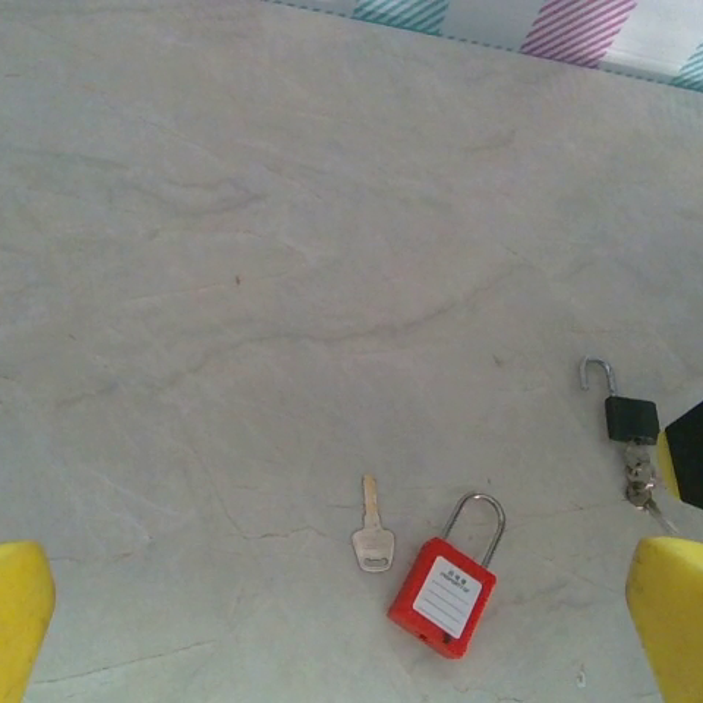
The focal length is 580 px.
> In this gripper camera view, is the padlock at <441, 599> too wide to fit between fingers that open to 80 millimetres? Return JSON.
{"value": false}
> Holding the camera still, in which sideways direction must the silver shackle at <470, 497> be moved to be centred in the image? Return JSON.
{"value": "left"}
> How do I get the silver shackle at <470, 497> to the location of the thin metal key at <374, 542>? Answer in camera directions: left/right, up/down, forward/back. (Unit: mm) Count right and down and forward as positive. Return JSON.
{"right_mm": -58, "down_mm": 19, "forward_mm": -22}
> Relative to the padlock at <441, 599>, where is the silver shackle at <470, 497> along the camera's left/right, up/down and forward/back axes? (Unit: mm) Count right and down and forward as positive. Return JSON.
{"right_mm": 26, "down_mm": -39, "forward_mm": 48}
